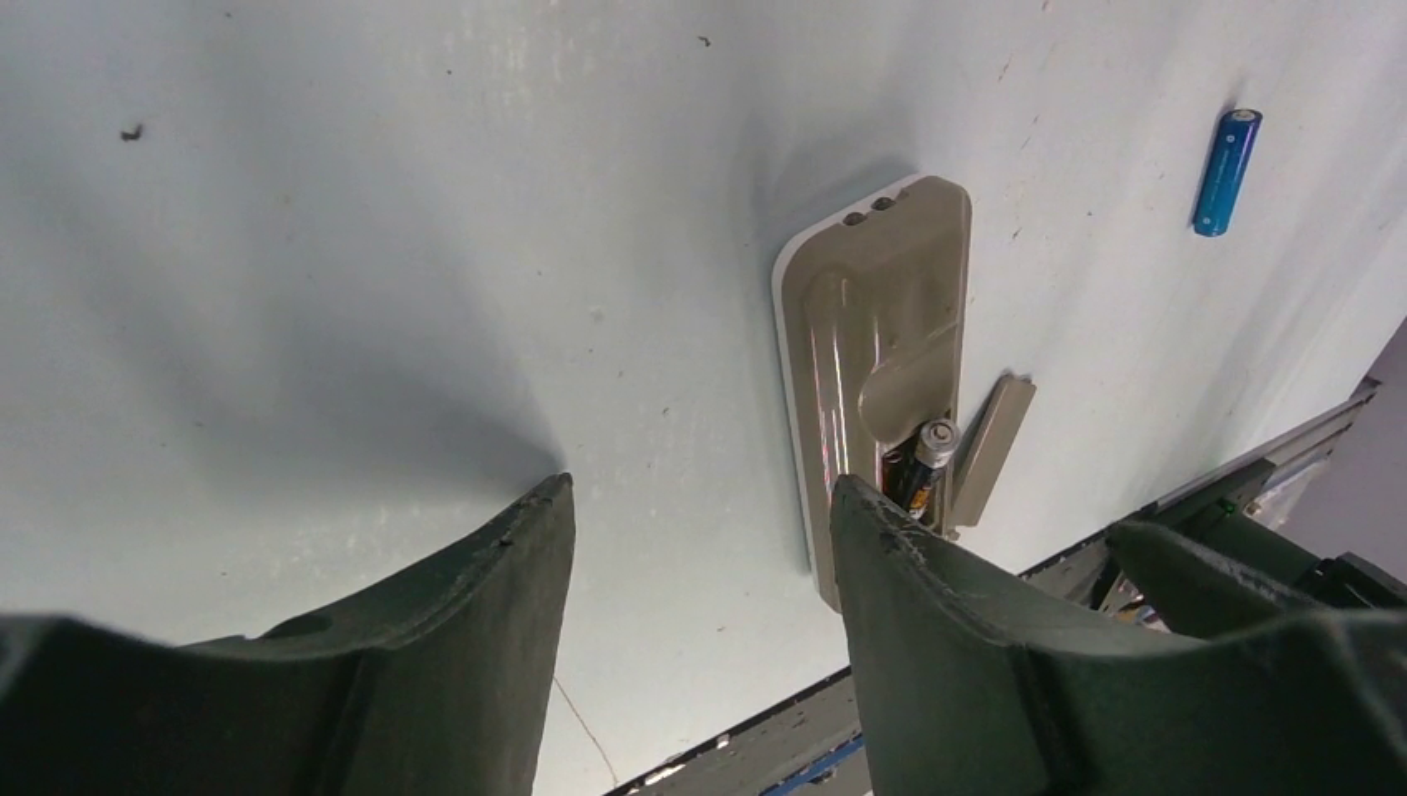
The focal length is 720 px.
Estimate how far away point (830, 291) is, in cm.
14.6
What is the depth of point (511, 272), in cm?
12.0
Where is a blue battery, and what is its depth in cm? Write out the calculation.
Location: (1226, 169)
Edge pixels: (1204, 236), (1243, 109)
Apparent size = √((1243 - 1204)² + (236 - 109)²) = 133 px
True size ≈ 4.4 cm
Depth = focal length × true size / apparent size = 720 × 4.4 / 133 = 23.8 cm
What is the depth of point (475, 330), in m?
0.122
